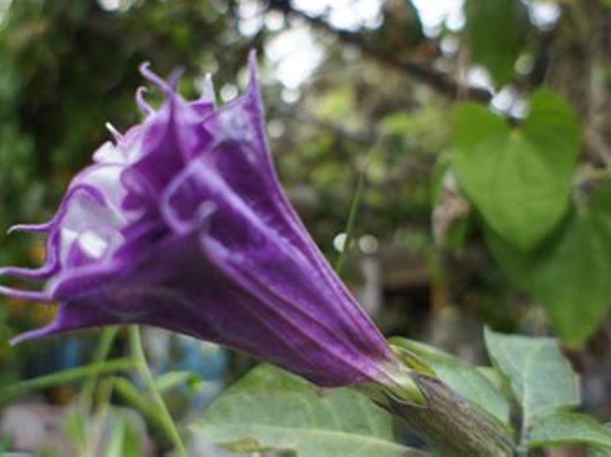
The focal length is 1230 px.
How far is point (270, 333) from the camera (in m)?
0.35
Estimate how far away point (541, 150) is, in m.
0.62
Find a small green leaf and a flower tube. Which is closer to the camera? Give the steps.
Small green leaf: pixel (297, 419), depth: about 41.6 cm
Flower tube: pixel (199, 246), depth: about 31.5 cm
Comparison: 31.5 < 41.6
Answer: flower tube
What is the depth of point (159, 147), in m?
0.33
